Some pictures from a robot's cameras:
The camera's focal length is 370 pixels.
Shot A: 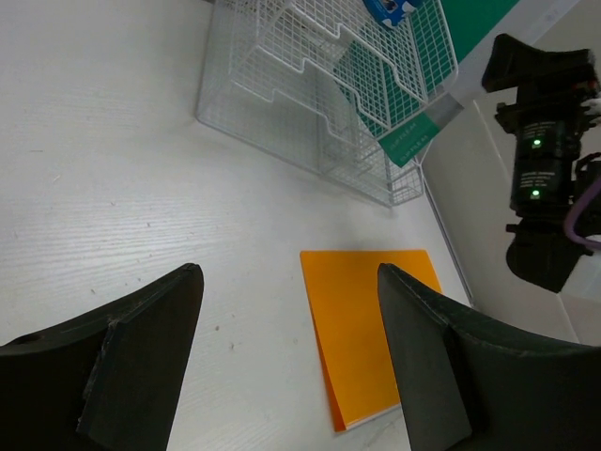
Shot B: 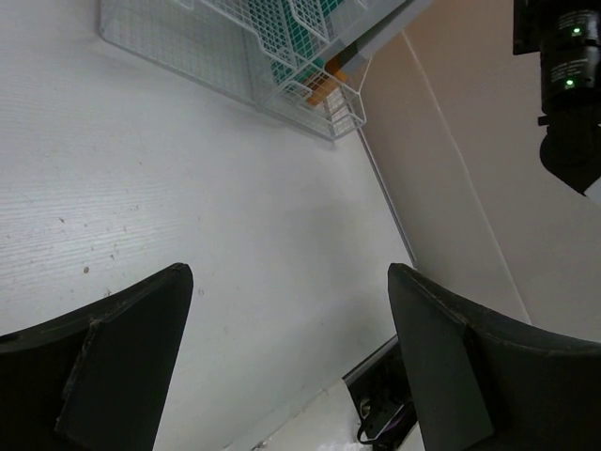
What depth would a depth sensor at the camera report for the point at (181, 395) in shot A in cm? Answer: ~36.1 cm
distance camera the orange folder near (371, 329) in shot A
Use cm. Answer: ~55.6 cm
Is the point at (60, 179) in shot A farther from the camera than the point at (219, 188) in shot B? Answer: No
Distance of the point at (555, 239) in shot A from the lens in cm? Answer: ~38.3 cm
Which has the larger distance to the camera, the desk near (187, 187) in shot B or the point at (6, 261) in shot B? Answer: The desk near (187, 187) in shot B
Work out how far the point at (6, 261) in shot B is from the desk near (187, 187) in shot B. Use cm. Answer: ~17.9 cm
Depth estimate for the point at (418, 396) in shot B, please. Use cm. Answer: ~11.1 cm
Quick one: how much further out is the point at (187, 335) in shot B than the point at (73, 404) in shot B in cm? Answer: ~27.0 cm
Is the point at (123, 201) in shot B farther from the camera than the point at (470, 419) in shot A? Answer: Yes
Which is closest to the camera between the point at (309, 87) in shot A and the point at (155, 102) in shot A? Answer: The point at (155, 102) in shot A
